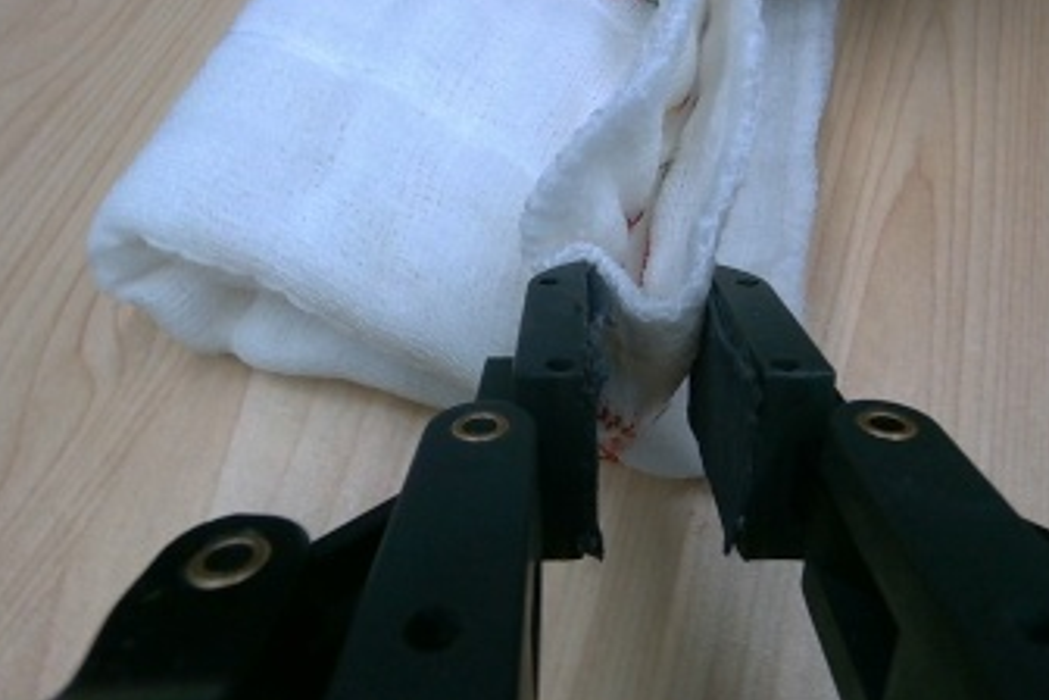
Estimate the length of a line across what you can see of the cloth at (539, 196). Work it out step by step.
True size ≈ 12.5 cm
Edge pixels: (141, 153), (808, 226)
Size in the image = √((808 - 141)² + (226 - 153)²) = 671 px
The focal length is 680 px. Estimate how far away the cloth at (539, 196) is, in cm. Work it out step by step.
Depth = focal length × true size / size in the image = 680 × 12.5 / 671 = 12.7 cm
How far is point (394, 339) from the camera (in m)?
0.117
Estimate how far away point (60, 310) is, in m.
0.146
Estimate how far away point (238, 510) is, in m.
0.125
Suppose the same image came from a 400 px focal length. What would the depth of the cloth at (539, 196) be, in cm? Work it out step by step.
Depth = focal length × true size / size in the image = 400 × 12.5 / 671 = 7.5 cm
